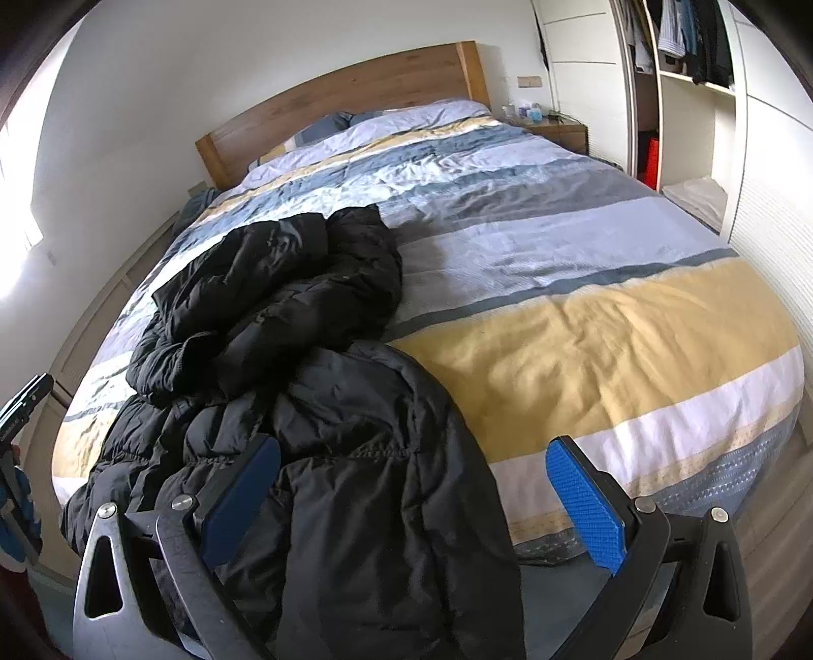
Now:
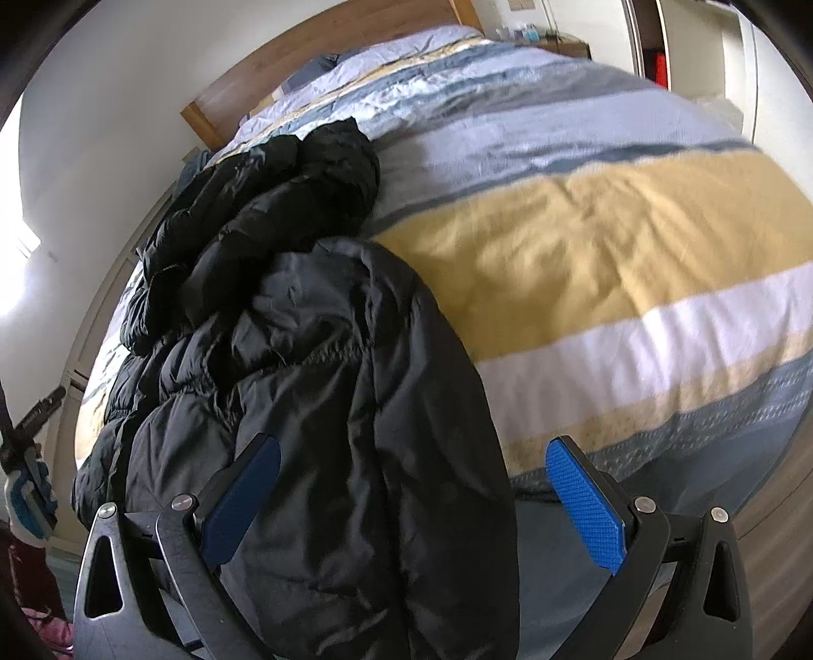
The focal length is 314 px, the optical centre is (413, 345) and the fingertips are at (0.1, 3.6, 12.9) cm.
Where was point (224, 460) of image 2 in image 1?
[279, 532]
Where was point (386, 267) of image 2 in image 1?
[427, 389]
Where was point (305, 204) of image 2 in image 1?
[343, 305]
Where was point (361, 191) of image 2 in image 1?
[391, 296]
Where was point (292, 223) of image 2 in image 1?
[330, 320]
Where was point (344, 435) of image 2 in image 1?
[398, 517]
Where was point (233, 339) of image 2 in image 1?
[276, 423]
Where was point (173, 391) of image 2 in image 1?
[205, 456]
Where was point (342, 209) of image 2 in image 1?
[373, 311]
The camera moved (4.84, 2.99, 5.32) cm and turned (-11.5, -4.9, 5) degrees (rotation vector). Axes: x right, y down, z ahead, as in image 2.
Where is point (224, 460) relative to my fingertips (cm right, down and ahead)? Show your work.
Same point in image 1: (279, 532)
Lens distortion: too large to triangulate
Estimated depth ≈ 16.2 cm
Right of the camera ≈ -12.0 cm
Down from the camera ≈ 7.2 cm
Offset = (right, down, depth) - fingertips = (-12.0, 7.2, 16.2) - (0.1, 3.6, 12.9) = (-12.1, 3.6, 3.3) cm
Between the fingers? no
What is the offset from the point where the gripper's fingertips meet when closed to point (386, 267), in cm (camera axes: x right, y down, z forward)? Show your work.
Same point in image 1: (427, 389)
Lens distortion: small
Without the rotation = (427, 389) rotated by (11.5, 4.9, -5) degrees = (455, 323)
Disparity in x = 455 - 386 = 69 px
Pixels from centre = 455 - 413 = 42 px
Depth = (focal length * move right - pixels from centre * move ahead) / disparity = (314 * 4.84 - 42 * 5.32) / 69 = (1519.76 - 223.44) / 69 = 1296.32 / 69 = 18.8 cm
Right of the camera ≈ -1.7 cm
Down from the camera ≈ -4.8 cm
Offset = (right, down, depth) - fingertips = (-1.7, -4.8, 18.8) - (0.1, 3.6, 12.9) = (-1.8, -8.4, 5.9) cm
Between the fingers? no
